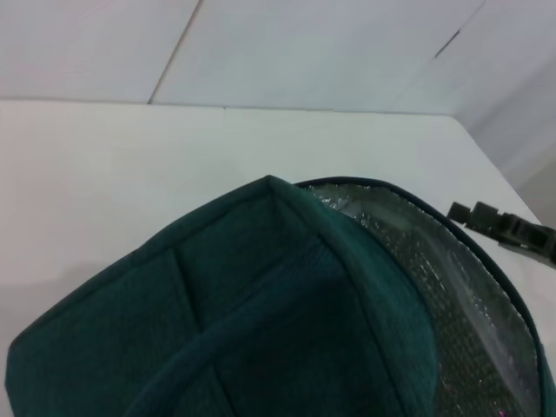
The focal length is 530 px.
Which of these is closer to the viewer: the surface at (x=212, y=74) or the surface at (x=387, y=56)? The surface at (x=212, y=74).
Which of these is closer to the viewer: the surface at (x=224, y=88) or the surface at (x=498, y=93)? The surface at (x=224, y=88).
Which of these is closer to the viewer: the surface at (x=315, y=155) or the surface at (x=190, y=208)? The surface at (x=190, y=208).
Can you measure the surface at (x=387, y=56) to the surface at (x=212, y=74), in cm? 24.0 cm.
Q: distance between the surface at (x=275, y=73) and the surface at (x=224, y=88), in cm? 6.0 cm.
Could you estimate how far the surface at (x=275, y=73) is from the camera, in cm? 56.2 cm.
